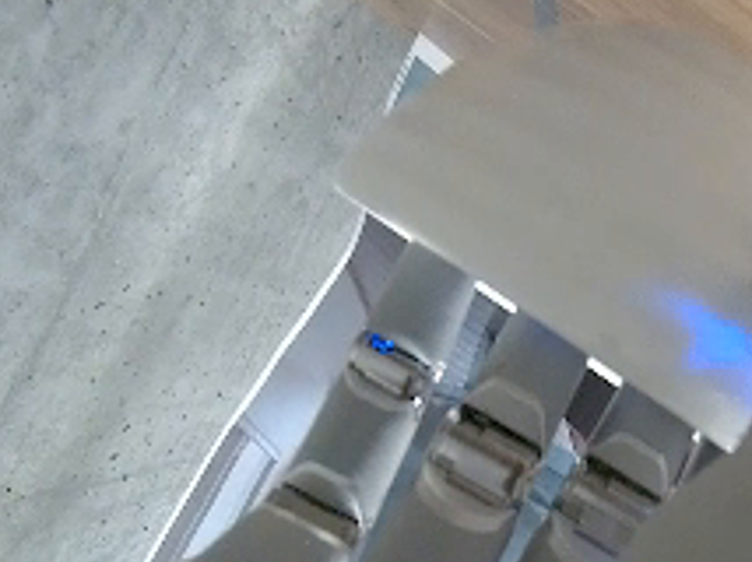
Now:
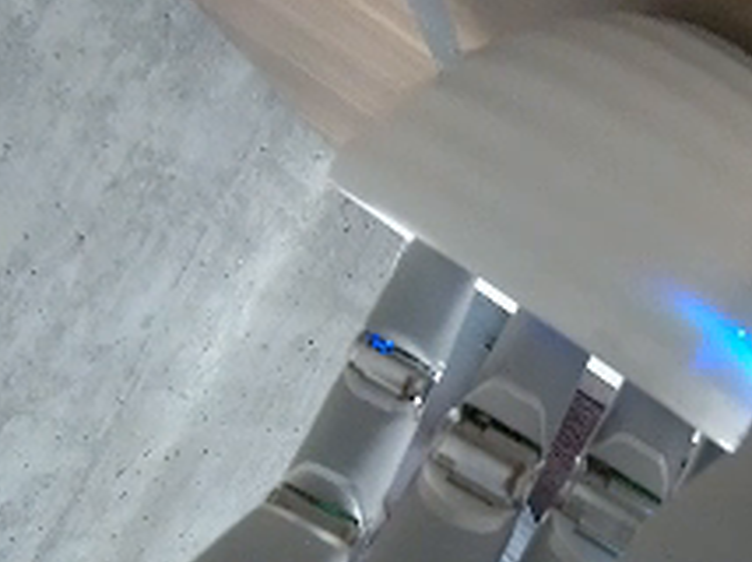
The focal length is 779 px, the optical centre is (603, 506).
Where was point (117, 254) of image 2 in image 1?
[90, 32]
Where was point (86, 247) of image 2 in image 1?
[54, 15]
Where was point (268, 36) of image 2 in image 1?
out of view
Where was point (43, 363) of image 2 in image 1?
[11, 153]
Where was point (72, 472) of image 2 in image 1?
[46, 295]
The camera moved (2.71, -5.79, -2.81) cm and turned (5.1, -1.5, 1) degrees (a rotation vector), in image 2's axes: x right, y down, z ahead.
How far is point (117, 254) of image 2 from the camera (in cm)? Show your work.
Same point in image 1: (90, 32)
Lens distortion: small, but non-square pixels can throw off triangulation
Depth by eye ≈ 52.6 cm
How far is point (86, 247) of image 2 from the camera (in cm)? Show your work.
Same point in image 1: (54, 15)
Lens distortion: small, but non-square pixels can throw off triangulation
Depth by eye ≈ 49.7 cm
